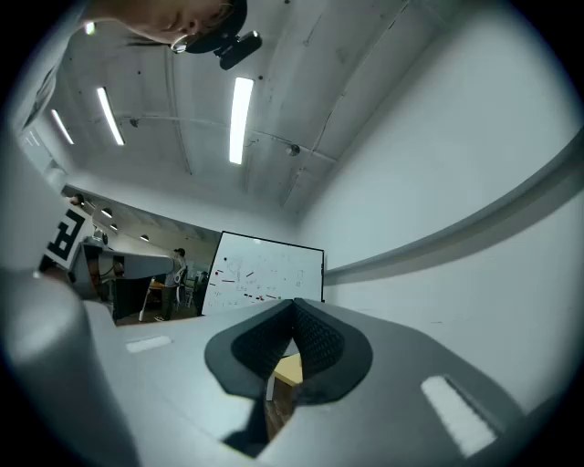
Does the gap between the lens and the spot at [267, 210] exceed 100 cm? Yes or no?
Yes.
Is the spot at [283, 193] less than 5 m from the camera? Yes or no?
Yes.
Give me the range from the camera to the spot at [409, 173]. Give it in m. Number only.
0.755
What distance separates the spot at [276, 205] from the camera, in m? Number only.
3.218
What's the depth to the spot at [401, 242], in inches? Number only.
29.1
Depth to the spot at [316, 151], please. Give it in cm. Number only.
178.9
